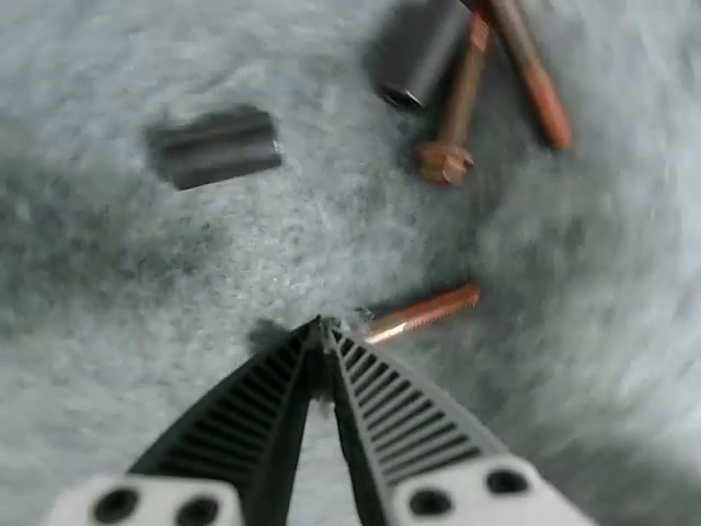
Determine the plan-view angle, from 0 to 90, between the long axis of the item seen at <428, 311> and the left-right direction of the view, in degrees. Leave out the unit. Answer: 18
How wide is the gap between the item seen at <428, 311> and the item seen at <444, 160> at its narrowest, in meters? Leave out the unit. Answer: 0.036
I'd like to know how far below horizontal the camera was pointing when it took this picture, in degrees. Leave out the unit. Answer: 82
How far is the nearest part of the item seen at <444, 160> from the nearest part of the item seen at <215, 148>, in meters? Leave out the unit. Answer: 0.045
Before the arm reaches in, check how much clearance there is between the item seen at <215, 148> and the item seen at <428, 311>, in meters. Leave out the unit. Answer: 0.060
